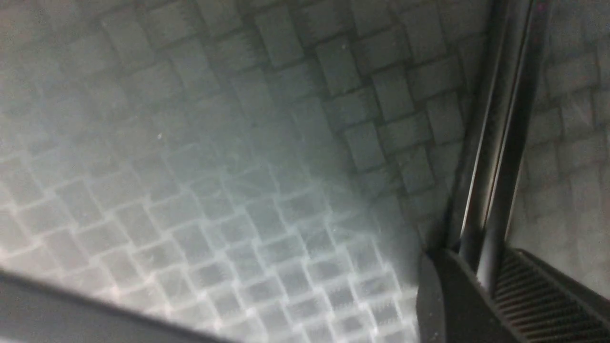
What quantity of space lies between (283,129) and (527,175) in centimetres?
6.8

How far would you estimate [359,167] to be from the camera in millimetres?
116

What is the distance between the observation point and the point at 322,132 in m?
0.11

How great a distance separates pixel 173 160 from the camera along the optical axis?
0.11 m

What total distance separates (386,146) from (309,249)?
0.04 meters

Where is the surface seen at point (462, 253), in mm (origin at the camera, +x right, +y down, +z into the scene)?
(44, 22, 122)

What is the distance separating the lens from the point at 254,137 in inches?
4.41

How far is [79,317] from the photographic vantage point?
12.6 centimetres

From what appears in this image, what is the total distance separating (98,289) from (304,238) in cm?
6.1

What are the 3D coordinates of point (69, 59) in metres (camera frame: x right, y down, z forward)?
(-0.057, -0.028, 0.104)

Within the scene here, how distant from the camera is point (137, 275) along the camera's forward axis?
124mm

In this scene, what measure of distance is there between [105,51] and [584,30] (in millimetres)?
118

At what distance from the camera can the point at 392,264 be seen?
0.13 metres

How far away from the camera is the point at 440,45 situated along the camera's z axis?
0.351 ft

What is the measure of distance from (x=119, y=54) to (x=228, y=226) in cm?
5.2

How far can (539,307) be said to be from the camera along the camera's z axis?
0.307ft

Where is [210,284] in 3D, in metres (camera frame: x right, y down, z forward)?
(-0.028, 0.031, 0.125)

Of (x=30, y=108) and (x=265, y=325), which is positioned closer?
(x=30, y=108)

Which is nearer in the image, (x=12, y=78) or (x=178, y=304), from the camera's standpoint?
(x=12, y=78)

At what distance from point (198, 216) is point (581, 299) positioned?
0.09 m

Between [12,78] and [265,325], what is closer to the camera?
[12,78]
